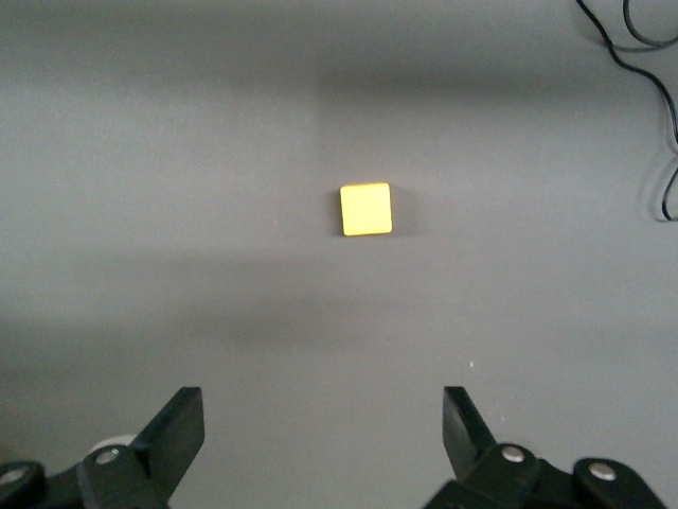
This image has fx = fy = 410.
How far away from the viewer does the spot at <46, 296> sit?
519 millimetres

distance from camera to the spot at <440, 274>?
486 millimetres

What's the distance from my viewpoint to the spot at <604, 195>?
457 millimetres

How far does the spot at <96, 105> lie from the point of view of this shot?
466 millimetres

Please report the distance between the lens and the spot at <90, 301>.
517 millimetres

